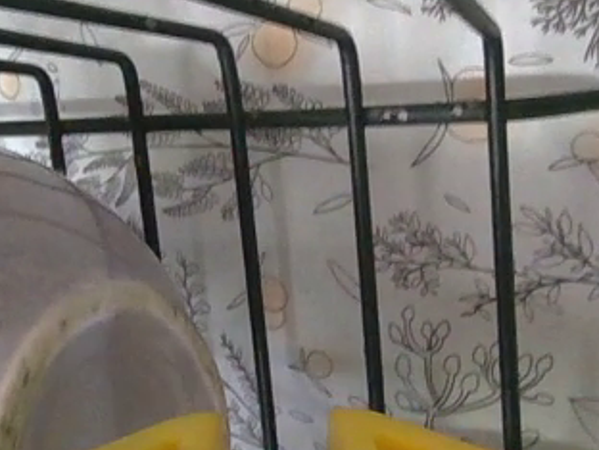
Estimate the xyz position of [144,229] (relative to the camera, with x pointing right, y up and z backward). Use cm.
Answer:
(-4.1, -0.1, -19.7)

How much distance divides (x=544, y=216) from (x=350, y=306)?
49 mm

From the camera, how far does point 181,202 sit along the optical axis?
7.55 inches

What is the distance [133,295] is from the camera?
0.12m

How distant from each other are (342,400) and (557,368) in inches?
2.03

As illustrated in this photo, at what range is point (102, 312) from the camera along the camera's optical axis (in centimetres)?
11.2

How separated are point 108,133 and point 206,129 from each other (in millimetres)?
32

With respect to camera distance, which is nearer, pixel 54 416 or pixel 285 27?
pixel 54 416

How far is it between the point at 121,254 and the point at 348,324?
7.0 centimetres

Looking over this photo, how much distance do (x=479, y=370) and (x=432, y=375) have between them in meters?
0.01

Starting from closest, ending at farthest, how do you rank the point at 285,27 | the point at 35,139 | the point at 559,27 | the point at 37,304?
1. the point at 37,304
2. the point at 559,27
3. the point at 285,27
4. the point at 35,139

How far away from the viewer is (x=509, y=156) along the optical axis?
150 millimetres

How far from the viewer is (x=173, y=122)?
0.19 metres

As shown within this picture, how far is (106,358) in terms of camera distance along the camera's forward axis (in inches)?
4.43

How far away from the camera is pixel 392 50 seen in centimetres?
15.5

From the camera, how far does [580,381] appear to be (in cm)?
15.5

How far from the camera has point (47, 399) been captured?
102 millimetres

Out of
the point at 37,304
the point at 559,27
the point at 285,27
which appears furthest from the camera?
the point at 285,27

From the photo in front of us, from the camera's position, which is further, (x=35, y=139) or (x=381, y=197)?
(x=35, y=139)

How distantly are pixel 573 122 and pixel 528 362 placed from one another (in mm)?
51

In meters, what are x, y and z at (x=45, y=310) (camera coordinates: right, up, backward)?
(-0.035, -0.012, -0.104)

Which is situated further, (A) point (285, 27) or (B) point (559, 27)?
(A) point (285, 27)

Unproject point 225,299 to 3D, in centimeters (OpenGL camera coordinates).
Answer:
(-1.9, -1.9, -19.3)
